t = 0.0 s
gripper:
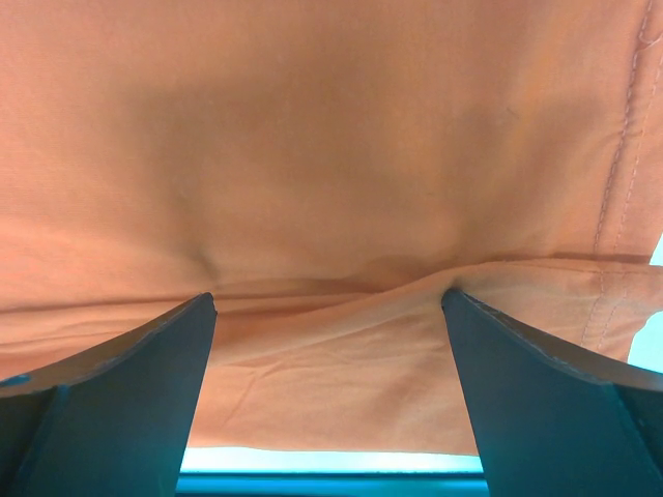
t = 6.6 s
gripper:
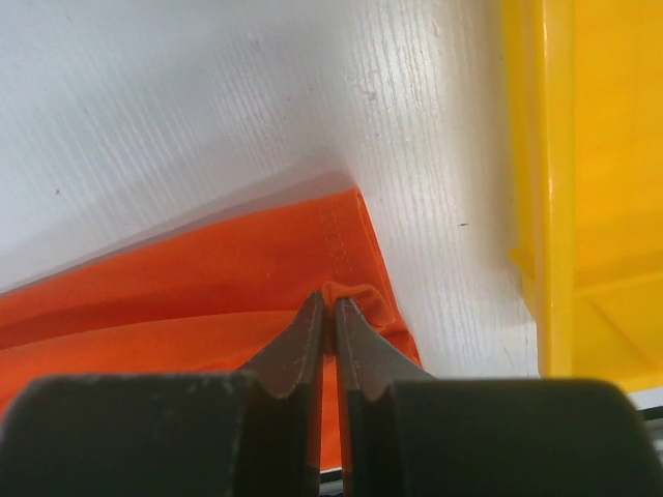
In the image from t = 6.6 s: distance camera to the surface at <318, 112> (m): 0.189
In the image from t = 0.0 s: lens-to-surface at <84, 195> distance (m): 0.138
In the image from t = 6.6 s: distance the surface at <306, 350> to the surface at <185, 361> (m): 0.127
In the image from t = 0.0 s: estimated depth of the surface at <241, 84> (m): 0.114
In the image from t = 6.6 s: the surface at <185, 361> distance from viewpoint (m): 0.195
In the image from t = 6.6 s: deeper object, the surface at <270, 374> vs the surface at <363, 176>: surface at <363, 176>
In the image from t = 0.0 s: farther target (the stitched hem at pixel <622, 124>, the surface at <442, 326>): surface at <442, 326>
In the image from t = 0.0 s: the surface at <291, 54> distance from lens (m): 0.108
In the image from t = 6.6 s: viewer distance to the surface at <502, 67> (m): 0.181
